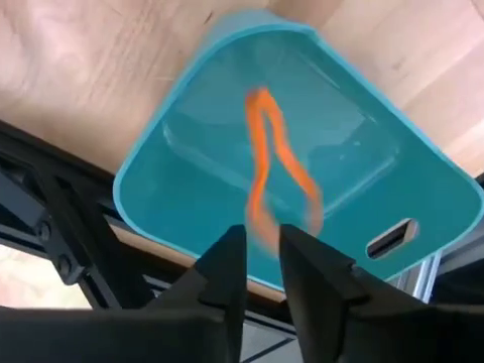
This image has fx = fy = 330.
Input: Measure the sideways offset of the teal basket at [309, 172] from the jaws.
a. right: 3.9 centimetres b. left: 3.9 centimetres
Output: a
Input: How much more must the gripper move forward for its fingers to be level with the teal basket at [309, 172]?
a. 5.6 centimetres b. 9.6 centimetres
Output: b
